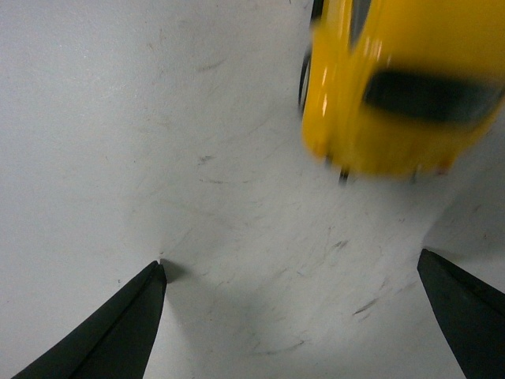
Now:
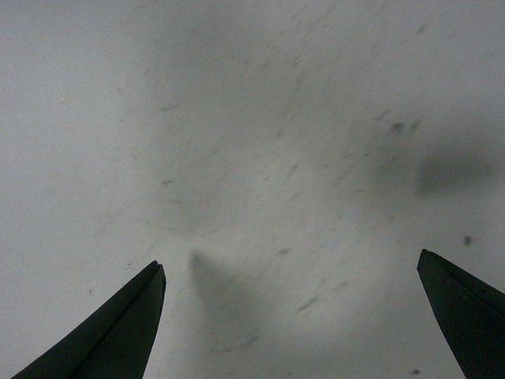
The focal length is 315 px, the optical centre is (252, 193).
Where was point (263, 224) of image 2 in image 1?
[319, 211]
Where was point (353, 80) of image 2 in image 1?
hidden
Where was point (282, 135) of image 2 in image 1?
hidden
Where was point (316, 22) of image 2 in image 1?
out of view
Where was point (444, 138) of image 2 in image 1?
out of view
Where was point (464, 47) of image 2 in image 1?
out of view
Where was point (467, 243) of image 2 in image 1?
out of view
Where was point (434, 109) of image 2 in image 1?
out of view
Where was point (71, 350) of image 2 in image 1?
on the gripper
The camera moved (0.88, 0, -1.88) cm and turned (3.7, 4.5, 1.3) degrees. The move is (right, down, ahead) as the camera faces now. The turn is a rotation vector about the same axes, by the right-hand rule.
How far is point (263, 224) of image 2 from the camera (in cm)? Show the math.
Same point in image 1: (319, 211)
Lens distortion: small
With the camera's turn undone = (319, 211) rotated by (-3.7, -4.5, -1.3) degrees = (294, 230)
Parallax in x = 294 - 263 = 31 px
Pixels from centre = 294 - 252 = 42 px
Depth = (focal length · move right - pixels from centre · move ahead) / parallax = (315 · 0.88 - 42 · (-1.88)) / 31 = (277.2 - (-78.96)) / 31 = 356.16 / 31 = 11.5 cm
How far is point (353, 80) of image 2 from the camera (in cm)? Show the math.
Same point in image 1: hidden, so can't triangulate
Estimated depth ≈ 10.8 cm
